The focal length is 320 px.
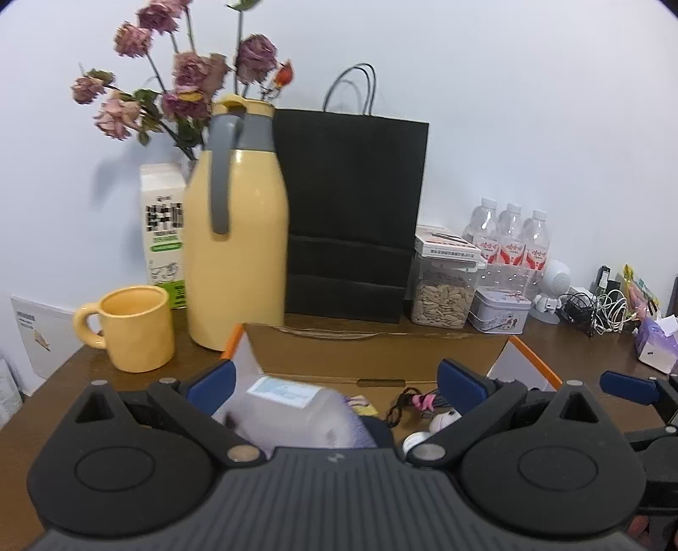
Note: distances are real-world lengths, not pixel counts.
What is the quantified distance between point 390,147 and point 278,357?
0.332 metres

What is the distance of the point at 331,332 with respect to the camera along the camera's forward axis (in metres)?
0.334

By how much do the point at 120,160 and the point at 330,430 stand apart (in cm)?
68.8

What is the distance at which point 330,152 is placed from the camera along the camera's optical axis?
17.67 inches

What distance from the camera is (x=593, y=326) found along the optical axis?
21.40 inches

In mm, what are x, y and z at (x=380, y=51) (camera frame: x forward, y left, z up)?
(472, -83, 434)

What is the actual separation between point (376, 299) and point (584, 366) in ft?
1.296

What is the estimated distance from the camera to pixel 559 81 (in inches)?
18.17

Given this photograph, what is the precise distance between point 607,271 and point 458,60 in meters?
0.615

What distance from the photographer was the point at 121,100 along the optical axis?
31.2cm

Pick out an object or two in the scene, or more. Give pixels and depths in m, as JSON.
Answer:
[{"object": "translucent white plastic bottle", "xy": [288, 407], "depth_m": 0.196}, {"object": "open cardboard box", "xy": [373, 352], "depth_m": 0.345}, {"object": "yellow thermos jug", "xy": [237, 237], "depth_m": 0.337}]

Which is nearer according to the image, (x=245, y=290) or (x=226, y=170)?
(x=226, y=170)

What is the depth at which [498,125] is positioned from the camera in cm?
51.4

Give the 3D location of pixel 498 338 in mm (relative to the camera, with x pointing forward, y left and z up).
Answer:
(351, -200, -68)

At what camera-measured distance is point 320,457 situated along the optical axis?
0.058 meters

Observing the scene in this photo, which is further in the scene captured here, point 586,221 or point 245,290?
point 586,221

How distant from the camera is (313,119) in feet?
1.428

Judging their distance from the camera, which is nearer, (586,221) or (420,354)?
(420,354)
